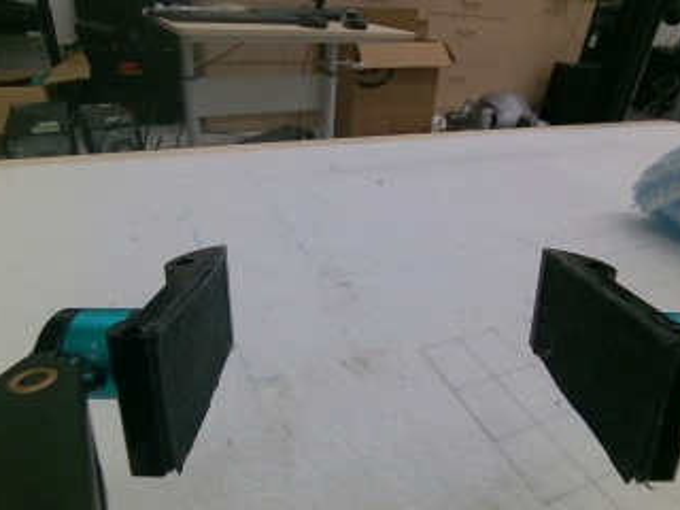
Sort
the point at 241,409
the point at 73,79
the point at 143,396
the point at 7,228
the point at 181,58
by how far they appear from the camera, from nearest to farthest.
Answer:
the point at 143,396, the point at 241,409, the point at 7,228, the point at 181,58, the point at 73,79

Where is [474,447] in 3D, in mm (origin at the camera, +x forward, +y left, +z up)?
(155, -46, -65)

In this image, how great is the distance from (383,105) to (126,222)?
2339mm

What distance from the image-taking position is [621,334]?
0.077 metres

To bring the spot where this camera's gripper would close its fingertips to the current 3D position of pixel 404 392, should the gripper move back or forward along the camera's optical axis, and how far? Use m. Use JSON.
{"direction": "forward", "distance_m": 0.061}

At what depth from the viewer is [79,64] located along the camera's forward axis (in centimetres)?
227.5

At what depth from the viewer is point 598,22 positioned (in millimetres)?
3011

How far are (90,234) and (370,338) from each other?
0.567 feet

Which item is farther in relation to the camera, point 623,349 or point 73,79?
point 73,79

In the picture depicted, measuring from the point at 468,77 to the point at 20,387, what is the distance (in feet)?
10.247

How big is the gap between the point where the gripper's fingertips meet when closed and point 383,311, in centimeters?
10.6

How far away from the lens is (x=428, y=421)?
0.163 metres

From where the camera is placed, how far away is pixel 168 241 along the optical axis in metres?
0.259

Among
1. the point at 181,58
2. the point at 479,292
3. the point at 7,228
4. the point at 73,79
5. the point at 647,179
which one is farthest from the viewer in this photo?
the point at 73,79

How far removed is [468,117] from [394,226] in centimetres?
248.7

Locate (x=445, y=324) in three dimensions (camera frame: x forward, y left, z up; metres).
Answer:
(0.212, -0.048, -0.032)

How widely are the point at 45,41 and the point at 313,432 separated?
2.922 m

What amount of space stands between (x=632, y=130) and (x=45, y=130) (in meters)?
1.443

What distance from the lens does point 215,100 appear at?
6.033ft

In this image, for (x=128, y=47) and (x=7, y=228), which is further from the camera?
(x=128, y=47)

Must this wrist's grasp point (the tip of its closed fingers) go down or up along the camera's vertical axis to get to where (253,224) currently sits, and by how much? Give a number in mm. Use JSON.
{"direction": "up", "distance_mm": 26}

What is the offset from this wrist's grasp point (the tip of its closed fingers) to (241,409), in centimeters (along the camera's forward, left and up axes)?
(4.9, 4.4, -4.7)

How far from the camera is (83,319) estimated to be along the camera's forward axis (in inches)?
3.07

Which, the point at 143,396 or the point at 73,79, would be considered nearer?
the point at 143,396

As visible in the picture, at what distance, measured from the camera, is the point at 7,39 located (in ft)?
7.872

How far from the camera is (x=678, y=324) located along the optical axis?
0.234 ft

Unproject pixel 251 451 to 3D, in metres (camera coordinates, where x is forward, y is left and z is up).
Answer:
(0.149, 0.029, -0.064)
